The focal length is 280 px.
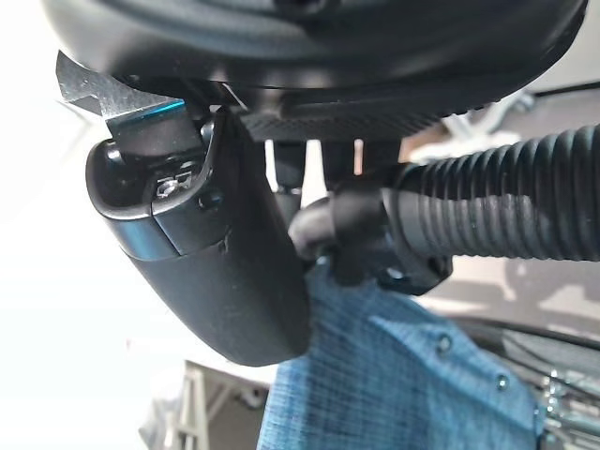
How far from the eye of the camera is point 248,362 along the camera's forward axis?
87 mm

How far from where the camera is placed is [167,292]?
0.066m

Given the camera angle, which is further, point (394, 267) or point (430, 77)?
point (394, 267)

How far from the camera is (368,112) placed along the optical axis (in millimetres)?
60

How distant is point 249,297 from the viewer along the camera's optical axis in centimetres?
7.0

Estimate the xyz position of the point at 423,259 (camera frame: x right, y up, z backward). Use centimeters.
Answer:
(3.8, -0.8, -8.6)

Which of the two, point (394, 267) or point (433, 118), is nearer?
point (433, 118)

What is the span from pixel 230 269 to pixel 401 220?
0.164ft

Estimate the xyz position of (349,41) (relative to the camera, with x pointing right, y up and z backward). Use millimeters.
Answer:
(8, 29, -44)

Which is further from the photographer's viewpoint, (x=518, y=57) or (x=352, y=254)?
(x=352, y=254)

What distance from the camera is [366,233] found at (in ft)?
0.282

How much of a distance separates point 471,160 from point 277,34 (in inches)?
2.32

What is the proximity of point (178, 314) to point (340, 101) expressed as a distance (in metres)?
0.063

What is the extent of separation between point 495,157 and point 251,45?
0.063 m

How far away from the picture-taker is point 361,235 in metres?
0.087

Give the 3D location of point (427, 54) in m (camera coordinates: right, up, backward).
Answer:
(0.021, 0.029, -0.047)

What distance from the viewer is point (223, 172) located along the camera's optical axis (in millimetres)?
54

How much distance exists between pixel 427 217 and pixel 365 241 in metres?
0.019

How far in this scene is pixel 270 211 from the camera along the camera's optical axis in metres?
0.066

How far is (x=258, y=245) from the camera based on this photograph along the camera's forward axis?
6.4 centimetres

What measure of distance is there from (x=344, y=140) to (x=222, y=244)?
4.2 centimetres
